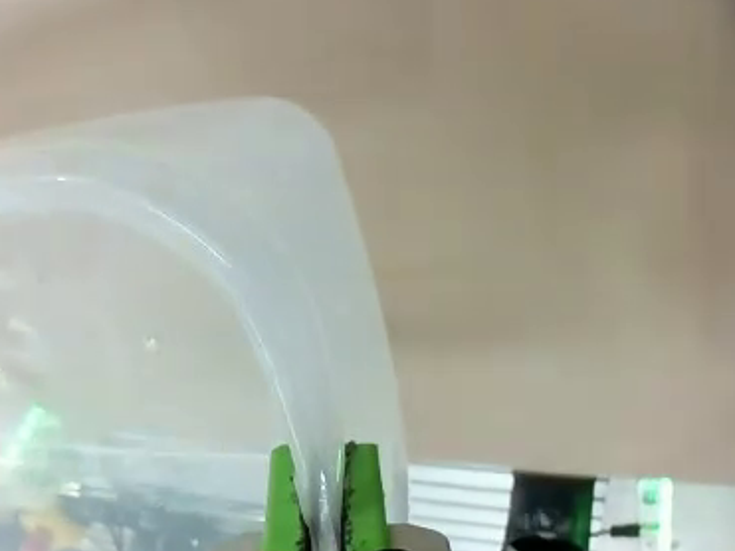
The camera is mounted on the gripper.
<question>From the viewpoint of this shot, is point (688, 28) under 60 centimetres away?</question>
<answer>Yep</answer>
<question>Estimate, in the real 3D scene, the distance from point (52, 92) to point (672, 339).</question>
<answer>Approx. 36 centimetres</answer>
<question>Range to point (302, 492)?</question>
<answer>Approx. 13 centimetres</answer>
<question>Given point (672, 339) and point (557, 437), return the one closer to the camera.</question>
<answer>Point (672, 339)</answer>
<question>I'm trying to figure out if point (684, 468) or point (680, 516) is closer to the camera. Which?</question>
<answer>Point (684, 468)</answer>
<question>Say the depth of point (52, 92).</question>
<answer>Approx. 36 centimetres</answer>
